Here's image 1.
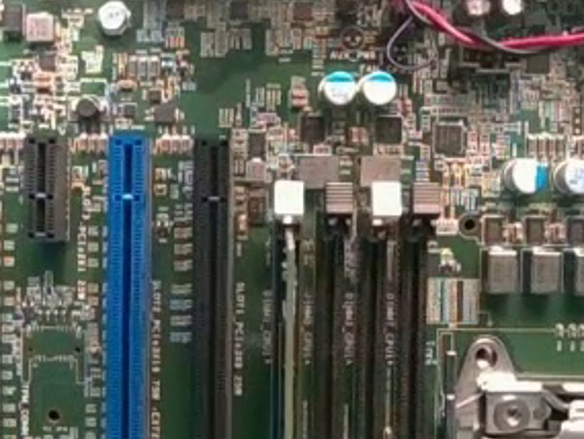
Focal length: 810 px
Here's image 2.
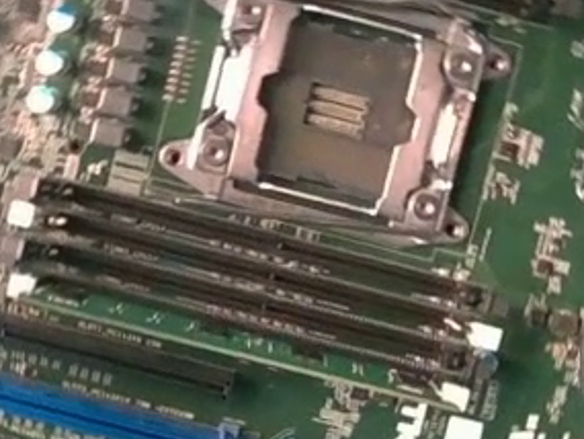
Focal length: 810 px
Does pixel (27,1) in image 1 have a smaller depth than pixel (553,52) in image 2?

Yes

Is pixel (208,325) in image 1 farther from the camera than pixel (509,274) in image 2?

No

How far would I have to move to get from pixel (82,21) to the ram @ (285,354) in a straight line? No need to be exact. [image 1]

Approximately 4 inches

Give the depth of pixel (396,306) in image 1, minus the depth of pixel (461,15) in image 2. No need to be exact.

-2 inches

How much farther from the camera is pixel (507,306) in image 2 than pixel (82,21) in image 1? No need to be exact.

2 inches

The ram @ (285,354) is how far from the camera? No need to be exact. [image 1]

Approximately 8 inches

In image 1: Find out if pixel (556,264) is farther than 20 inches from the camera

No

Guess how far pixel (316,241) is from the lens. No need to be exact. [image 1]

Approximately 8 inches

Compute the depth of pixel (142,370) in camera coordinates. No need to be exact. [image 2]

Approximately 10 inches

